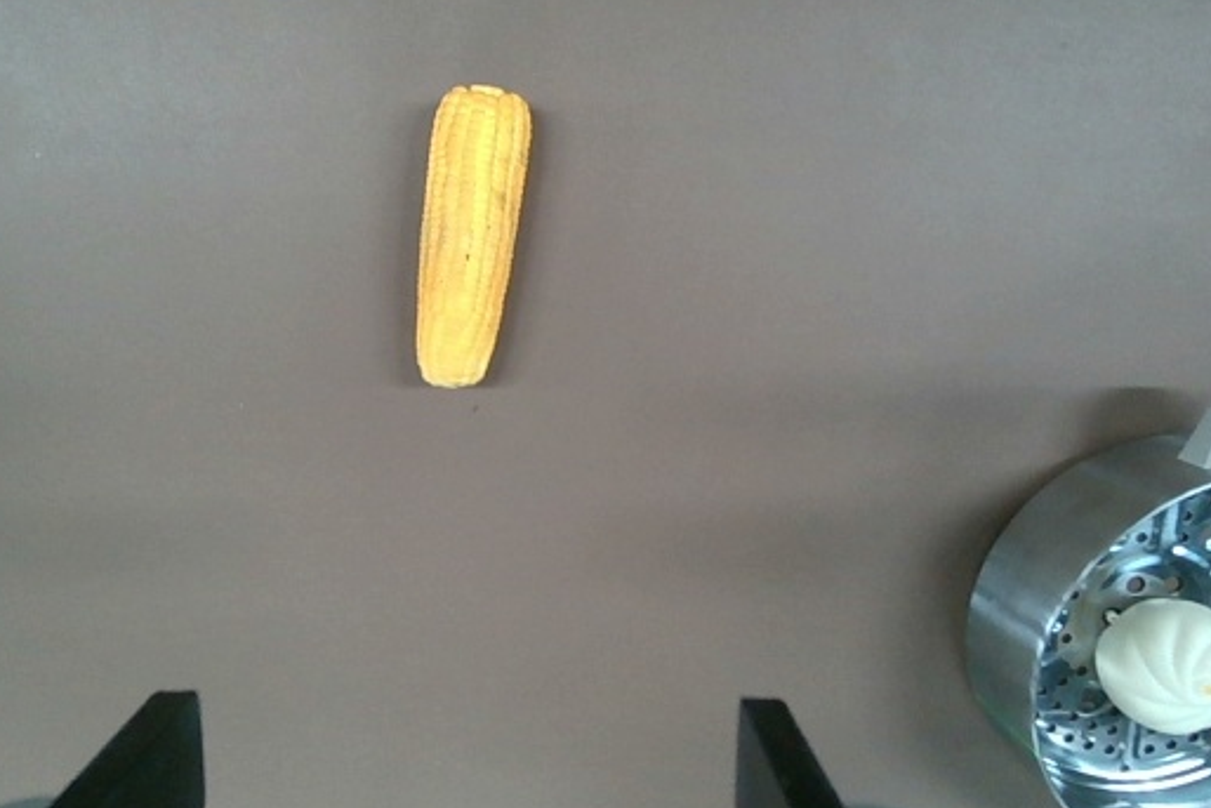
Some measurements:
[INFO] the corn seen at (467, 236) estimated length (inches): 6
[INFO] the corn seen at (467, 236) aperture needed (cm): 5
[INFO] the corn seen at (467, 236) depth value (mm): 464
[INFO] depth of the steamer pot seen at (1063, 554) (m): 0.49
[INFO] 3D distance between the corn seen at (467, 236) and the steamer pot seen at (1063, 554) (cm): 36
